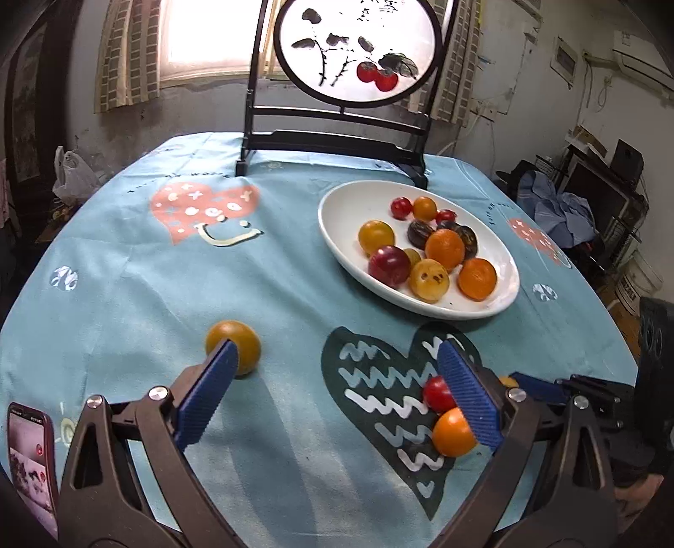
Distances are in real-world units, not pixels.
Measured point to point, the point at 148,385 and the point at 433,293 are 246 millimetres apart.
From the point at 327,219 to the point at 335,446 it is 219 millimetres.
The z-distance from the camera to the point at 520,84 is 842 millimetres.
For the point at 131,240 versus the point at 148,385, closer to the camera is the point at 148,385.
